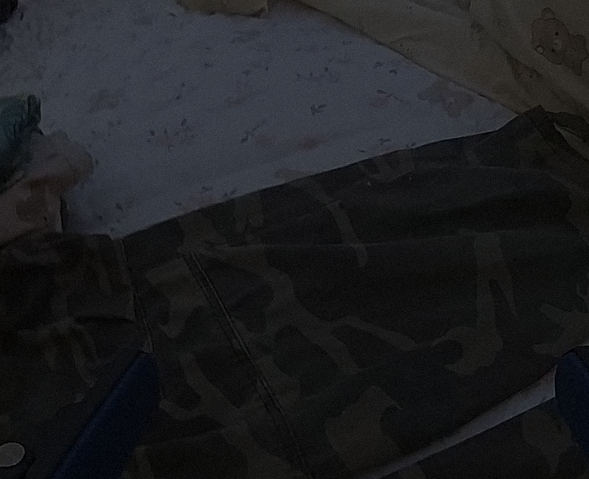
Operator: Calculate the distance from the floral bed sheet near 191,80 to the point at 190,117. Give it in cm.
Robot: Approximately 9.6 cm
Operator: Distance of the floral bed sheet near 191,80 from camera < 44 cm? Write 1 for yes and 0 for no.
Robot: 0
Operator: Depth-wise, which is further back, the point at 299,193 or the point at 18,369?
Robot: The point at 299,193
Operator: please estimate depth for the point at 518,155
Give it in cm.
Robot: Approximately 40.2 cm
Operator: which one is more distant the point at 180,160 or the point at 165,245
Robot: The point at 180,160
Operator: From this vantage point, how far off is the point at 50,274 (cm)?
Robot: Approximately 34.9 cm
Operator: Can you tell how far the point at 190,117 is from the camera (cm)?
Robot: Approximately 52.4 cm
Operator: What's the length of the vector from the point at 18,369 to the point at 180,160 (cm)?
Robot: Approximately 25.5 cm
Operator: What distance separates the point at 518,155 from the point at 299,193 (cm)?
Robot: Approximately 20.4 cm
